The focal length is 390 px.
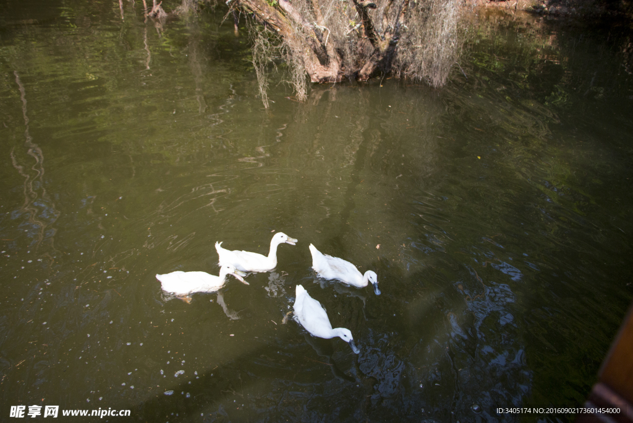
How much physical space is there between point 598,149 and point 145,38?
45.0 feet

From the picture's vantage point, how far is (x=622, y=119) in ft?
33.2

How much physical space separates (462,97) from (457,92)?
398 millimetres

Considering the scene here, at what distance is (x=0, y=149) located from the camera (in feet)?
22.0

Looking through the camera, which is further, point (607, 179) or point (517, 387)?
point (607, 179)

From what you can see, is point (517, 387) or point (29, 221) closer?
point (517, 387)

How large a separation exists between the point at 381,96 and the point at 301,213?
6.02 meters

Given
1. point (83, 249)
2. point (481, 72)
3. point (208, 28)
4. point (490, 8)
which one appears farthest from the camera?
point (490, 8)

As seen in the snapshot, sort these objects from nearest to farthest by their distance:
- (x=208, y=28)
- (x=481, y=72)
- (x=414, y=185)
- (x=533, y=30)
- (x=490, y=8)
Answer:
1. (x=414, y=185)
2. (x=481, y=72)
3. (x=208, y=28)
4. (x=533, y=30)
5. (x=490, y=8)

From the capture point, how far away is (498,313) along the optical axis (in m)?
4.50

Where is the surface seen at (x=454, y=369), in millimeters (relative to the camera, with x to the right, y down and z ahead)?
(1386, 1588, 3885)

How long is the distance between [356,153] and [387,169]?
790mm

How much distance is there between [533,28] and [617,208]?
57.2ft

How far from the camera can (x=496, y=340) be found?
4191 millimetres

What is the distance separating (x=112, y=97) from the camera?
8.94m

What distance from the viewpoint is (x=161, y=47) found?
12438mm

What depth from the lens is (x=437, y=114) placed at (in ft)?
31.8

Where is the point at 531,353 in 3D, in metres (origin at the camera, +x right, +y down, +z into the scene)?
(2.28, 1.50, 4.08)

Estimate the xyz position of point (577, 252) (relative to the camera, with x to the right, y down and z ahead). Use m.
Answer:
(3.68, 0.58, 5.44)

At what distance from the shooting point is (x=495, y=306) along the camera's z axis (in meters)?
4.58

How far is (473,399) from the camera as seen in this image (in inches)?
143

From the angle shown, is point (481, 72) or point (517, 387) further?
point (481, 72)

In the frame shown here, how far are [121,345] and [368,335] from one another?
2.56 m
